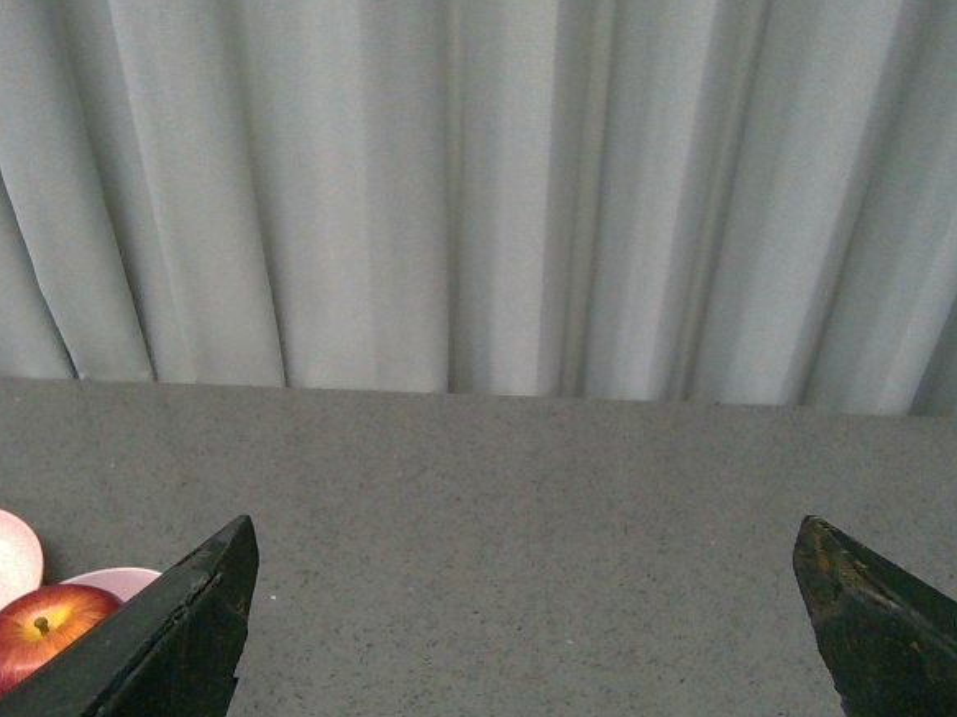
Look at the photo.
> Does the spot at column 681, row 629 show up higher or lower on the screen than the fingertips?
In the image, the spot at column 681, row 629 appears lower than the fingertips.
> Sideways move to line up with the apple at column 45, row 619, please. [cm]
Probably 21.5 cm to the left.
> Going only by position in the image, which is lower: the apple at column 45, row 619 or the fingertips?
In the image, the apple at column 45, row 619 appears lower than the fingertips.
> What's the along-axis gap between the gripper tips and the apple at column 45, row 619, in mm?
The apple at column 45, row 619 is 144 mm ahead.
